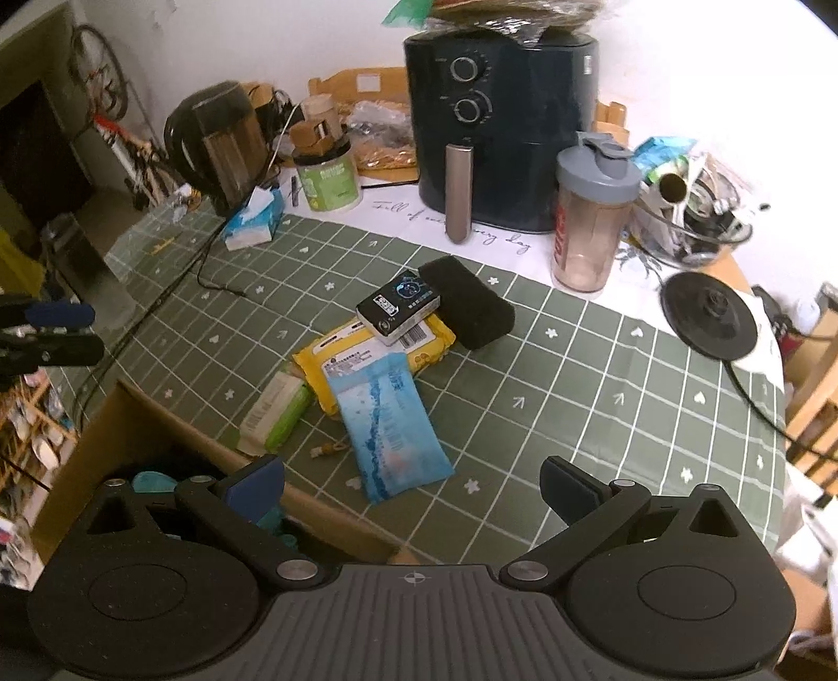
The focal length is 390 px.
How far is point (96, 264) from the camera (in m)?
0.472
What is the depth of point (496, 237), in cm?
53.7
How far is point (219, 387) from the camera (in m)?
0.443
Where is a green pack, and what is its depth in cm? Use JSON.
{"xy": [278, 414], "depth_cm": 38.6}
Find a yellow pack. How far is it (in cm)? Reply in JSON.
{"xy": [362, 357], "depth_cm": 39.5}
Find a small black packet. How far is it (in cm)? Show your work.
Pixel: (398, 307)
Edges: (371, 327), (427, 283)
Size in pixels = sqrt((427 - 371)^2 + (327 - 283)^2) = 71 px
True size ≈ 7.3 cm
Depth = focal length * true size / size in pixels = 390 * 7.3 / 71 = 40.1 cm
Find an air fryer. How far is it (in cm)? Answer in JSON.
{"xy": [503, 131], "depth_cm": 40.7}
